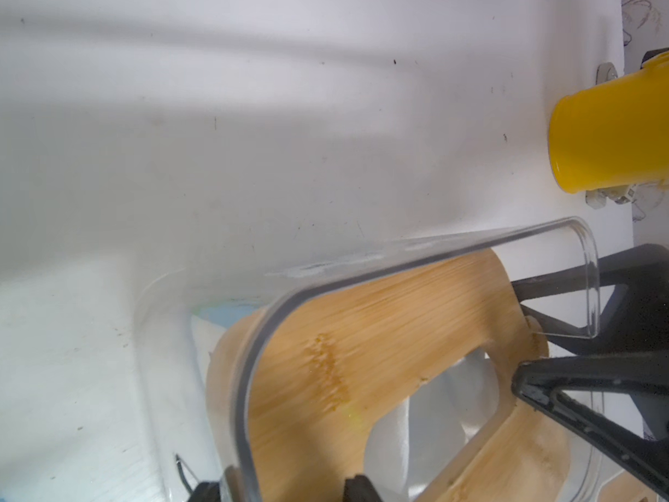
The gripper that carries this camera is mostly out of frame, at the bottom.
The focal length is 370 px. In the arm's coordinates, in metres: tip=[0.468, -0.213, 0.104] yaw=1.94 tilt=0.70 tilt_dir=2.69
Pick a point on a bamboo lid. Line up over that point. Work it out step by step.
Bamboo lid: pixel (362, 331)
Spot straight below the gripper: (284, 494)
Offset right in the picture ~ 0.030 m
Offset up in the picture ~ 0.037 m
Picture right, in the arm's axes = (cos(yaw), sin(yaw)) = (cos(1.94), sin(1.94)) = (-0.361, 0.933)
Picture up, in the arm's axes = (-sin(yaw), cos(yaw)) = (-0.933, -0.361)
Move = offset right * picture right + offset up * picture up = 0.030 * (-0.361, 0.933) + 0.037 * (-0.933, -0.361) = (-0.045, 0.015) m
Target = tip + move = (0.468, -0.213) + (-0.045, 0.015) = (0.423, -0.198) m
Distance to move = sqrt((-0.045)**2 + 0.015**2) = 0.047 m
Lined up to begin with (within 0.02 m)? 0.047 >= 0.02, so no
